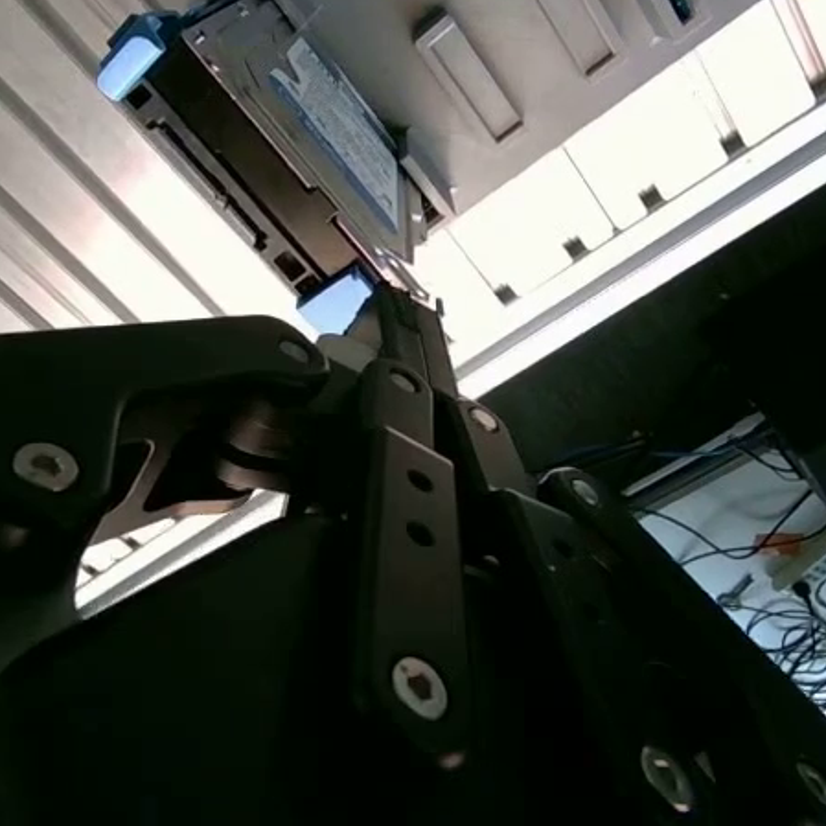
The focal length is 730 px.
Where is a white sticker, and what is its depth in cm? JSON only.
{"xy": [350, 144], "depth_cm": 23.5}
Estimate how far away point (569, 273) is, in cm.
35.5
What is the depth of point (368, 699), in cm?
6.3
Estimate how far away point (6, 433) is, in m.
0.077
